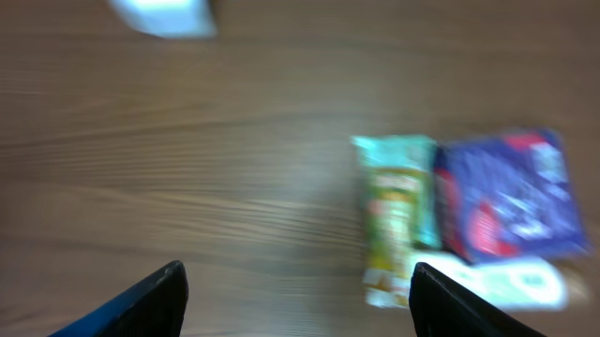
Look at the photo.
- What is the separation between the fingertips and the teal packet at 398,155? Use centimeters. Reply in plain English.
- The separation between the fingertips and the teal packet at 398,155 measures 28.6 cm.
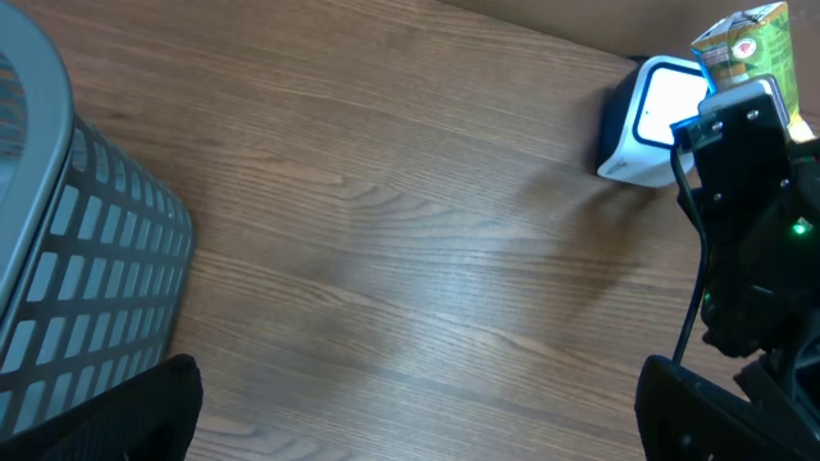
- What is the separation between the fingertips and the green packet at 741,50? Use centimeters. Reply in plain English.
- The separation between the fingertips and the green packet at 741,50 measures 34.8 cm.
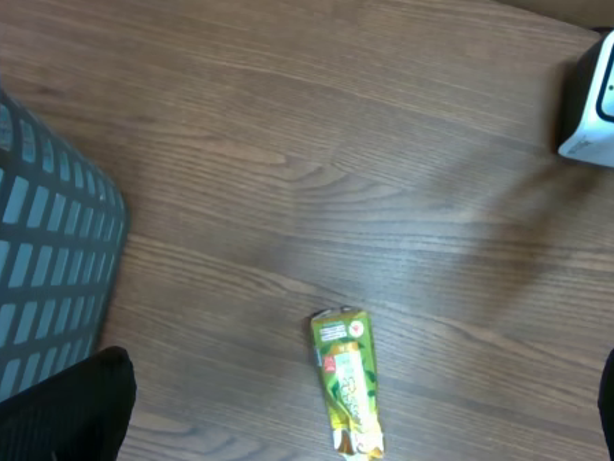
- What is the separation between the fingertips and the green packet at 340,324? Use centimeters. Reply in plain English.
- The separation between the fingertips and the green packet at 340,324 measures 32.9 cm.
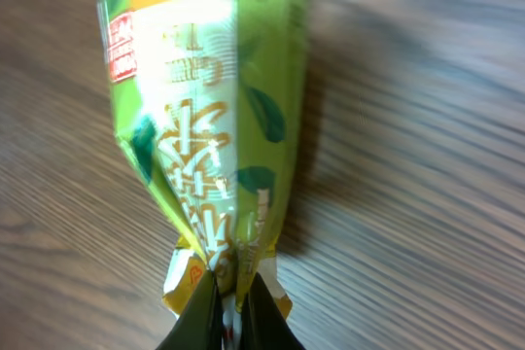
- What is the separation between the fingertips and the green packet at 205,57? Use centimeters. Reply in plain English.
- The separation between the fingertips and the green packet at 205,57 measures 6.6 cm.
